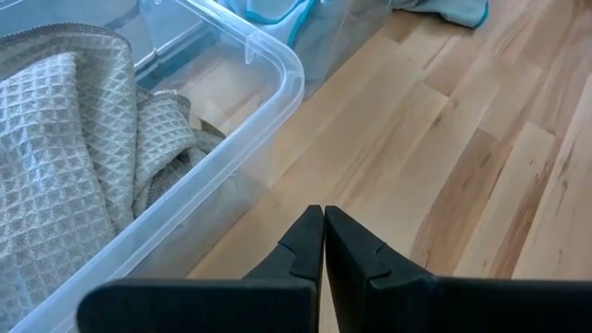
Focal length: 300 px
Seen from the camera, point 537,145 lies at a depth of 34 centimeters.
Of point 325,158 and point 340,215, the one nearer the lens is point 340,215.
The range from the camera to point 48,225 is 15 centimeters.
Along the optical axis, point 243,90 is offset behind point 90,56 by 15 centimeters.
The depth at point 544,182 is 31 centimeters.
